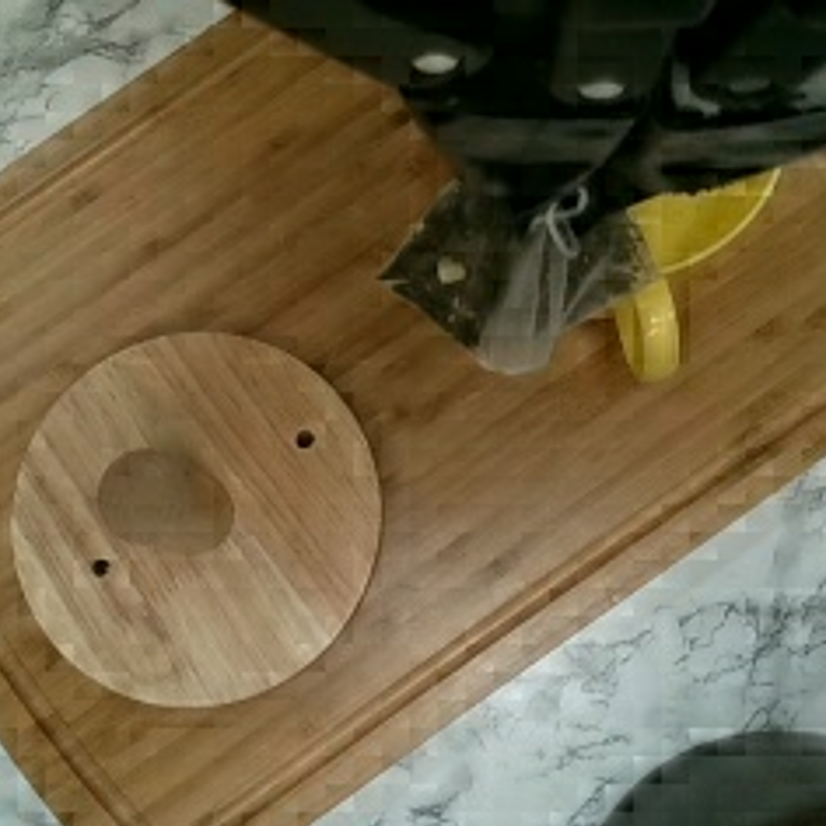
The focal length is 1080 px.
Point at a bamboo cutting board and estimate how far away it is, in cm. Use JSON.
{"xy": [124, 225], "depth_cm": 45.9}
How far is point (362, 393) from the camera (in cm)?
43.7
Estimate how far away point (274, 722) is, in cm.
42.1
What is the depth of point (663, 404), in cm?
42.6
